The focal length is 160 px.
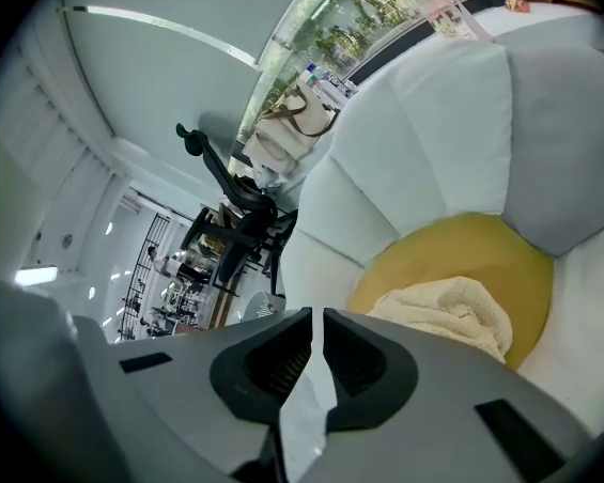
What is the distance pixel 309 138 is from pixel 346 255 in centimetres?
48.6

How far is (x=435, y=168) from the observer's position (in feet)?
0.800

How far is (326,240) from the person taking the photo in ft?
1.534

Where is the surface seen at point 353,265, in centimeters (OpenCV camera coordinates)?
(13.9, 6.7, 42.5)

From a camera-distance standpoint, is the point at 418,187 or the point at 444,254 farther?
the point at 418,187

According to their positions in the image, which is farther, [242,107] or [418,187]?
[242,107]

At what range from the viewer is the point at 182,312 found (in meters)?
3.634

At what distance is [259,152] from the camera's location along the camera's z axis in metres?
0.656

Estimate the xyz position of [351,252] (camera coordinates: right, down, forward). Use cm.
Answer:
(13.4, 3.2, 42.8)

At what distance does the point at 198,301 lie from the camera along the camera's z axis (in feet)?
12.735

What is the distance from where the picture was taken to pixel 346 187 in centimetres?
41.6

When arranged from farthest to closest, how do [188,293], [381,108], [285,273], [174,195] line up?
1. [188,293]
2. [174,195]
3. [285,273]
4. [381,108]

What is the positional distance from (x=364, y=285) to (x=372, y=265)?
0.199 ft

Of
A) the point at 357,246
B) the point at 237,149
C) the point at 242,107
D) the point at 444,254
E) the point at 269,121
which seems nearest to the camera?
the point at 444,254

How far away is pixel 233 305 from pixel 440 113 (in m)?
2.783

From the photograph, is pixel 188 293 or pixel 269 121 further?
pixel 188 293

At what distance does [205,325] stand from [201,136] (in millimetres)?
3217

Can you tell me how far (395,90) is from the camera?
0.729 ft

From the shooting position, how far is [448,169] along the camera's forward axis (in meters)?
0.223

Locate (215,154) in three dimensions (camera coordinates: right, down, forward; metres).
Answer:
(-0.491, -0.476, 0.777)

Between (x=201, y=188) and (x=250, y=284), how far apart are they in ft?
4.575

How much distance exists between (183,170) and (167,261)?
279.2 centimetres

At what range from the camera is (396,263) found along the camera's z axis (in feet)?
1.069
